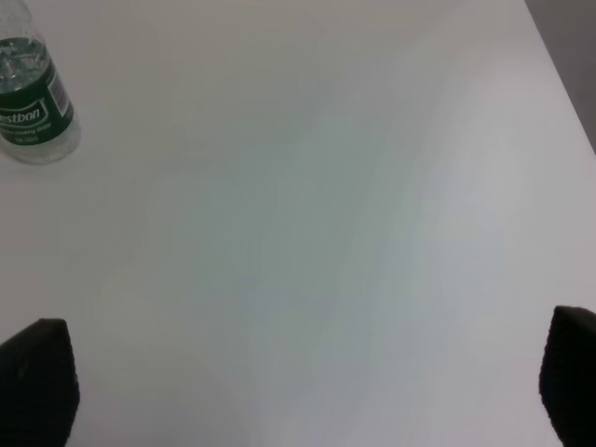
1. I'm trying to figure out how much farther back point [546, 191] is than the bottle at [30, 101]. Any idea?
I'd say 0.083 m.
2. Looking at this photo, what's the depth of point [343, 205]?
Estimated at 0.406 m.
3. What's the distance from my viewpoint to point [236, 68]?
It's roughly 0.476 m from the lens.
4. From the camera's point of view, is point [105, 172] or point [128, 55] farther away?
Point [128, 55] lies farther out.
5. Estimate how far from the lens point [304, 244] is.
Approximately 0.385 m.
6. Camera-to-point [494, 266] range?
I'd estimate 0.385 m.
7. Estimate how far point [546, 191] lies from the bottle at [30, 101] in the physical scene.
~0.362 m
